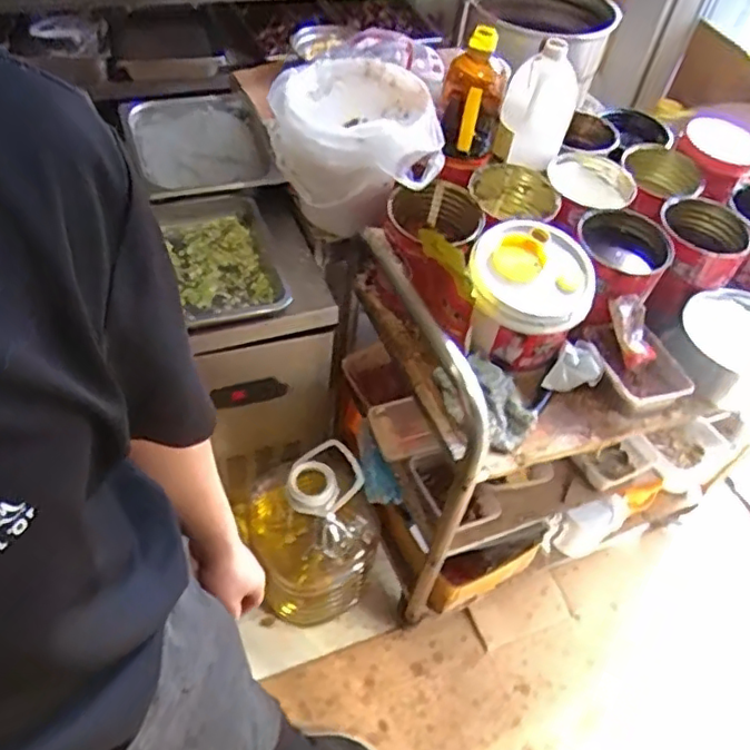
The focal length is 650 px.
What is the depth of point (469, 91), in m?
1.138
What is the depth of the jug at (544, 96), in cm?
123.8
